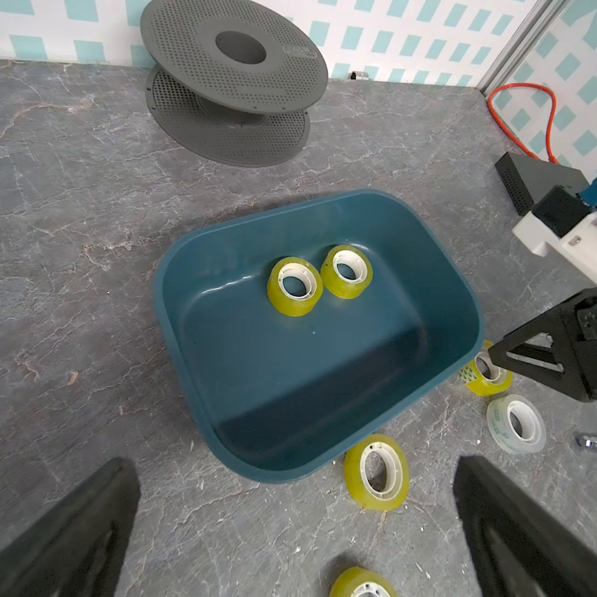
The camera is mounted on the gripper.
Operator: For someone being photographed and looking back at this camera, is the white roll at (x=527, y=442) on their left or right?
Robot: left
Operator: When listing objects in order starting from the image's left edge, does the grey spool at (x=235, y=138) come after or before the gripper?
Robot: before
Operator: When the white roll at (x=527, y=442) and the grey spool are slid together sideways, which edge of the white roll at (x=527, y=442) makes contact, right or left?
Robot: left
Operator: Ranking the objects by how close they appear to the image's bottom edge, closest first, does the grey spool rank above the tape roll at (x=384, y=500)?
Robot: no
